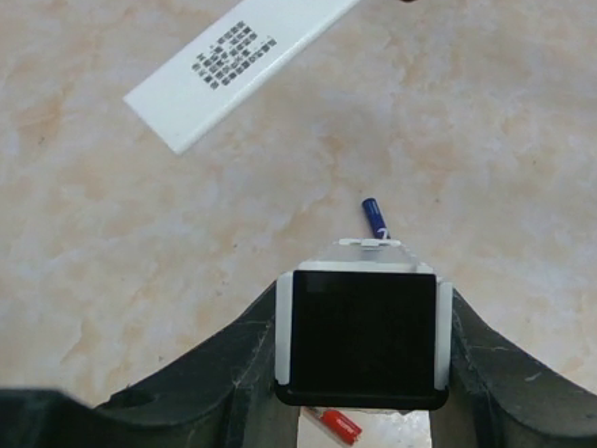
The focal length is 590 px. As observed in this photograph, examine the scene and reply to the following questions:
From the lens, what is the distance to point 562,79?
50.0cm

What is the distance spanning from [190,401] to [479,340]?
0.165 feet

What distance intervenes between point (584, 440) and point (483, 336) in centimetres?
6.1

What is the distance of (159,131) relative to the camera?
7.46 inches

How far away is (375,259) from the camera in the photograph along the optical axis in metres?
0.11

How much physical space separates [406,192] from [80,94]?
253 mm

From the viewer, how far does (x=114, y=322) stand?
355mm

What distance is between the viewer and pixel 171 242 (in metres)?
0.39

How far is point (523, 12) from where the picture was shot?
55.2 cm

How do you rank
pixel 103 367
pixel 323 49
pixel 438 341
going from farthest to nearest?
pixel 323 49, pixel 103 367, pixel 438 341

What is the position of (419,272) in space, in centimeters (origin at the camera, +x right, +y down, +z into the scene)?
(2.1, 0.8, 9.7)

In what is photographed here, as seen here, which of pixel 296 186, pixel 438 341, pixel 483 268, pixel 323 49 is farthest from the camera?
pixel 323 49

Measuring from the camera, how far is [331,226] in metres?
0.40

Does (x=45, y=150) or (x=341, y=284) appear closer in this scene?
(x=341, y=284)

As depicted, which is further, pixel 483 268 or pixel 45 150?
pixel 45 150

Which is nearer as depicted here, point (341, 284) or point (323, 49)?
point (341, 284)

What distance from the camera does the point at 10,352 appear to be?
0.34 meters

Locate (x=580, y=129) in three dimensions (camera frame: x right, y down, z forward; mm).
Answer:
(235, -79, 466)

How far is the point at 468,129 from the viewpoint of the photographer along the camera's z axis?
1.503 ft

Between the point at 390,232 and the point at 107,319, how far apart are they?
18.6 cm

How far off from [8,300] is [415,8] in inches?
16.37

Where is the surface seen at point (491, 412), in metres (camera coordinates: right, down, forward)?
(0.024, 0.024, 0.072)

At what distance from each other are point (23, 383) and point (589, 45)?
53.6cm
